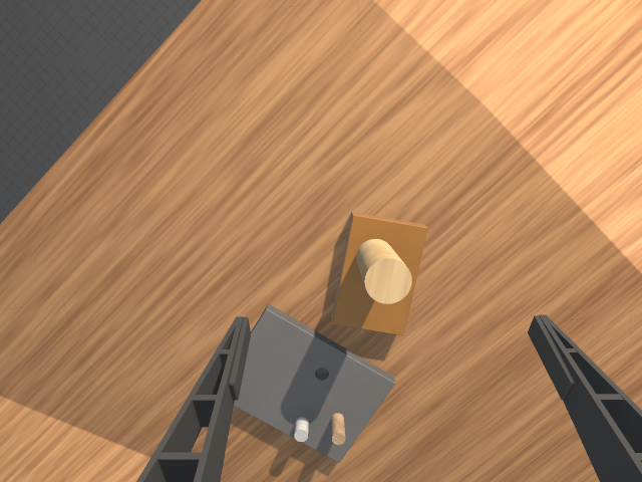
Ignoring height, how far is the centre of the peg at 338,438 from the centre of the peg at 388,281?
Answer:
4.2 inches
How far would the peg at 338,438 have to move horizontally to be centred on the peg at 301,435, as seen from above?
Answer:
0.9 inches
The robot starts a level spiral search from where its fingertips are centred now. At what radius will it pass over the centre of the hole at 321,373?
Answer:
2.9 inches
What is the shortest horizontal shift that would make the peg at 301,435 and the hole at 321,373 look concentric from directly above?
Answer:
1.4 inches
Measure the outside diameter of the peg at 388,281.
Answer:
0.9 inches
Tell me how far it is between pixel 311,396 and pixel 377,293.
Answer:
4.1 inches
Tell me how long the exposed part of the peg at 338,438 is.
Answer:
0.8 inches
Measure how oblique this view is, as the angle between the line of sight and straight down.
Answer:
11°
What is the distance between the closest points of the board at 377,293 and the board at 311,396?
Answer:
0.5 inches
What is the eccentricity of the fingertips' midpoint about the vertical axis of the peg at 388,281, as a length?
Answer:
0.3 inches
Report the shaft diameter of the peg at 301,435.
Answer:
0.3 inches
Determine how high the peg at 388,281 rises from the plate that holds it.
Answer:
1.9 inches
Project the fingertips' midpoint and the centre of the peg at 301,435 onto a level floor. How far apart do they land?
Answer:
4.3 inches
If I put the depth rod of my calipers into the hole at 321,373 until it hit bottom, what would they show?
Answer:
0.3 inches
